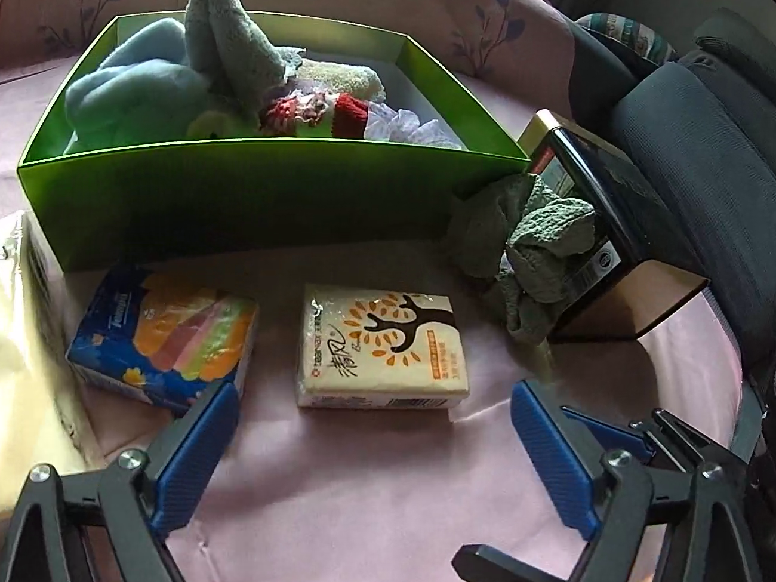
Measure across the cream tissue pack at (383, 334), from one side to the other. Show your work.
True span ≈ 5.3 cm
Edge pixels: (383, 408), (384, 289)
Span in pixels = √((384 - 383)² + (408 - 289)²) = 119 px
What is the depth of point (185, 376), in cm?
11.4
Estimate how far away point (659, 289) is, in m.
0.186
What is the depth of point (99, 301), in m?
0.116
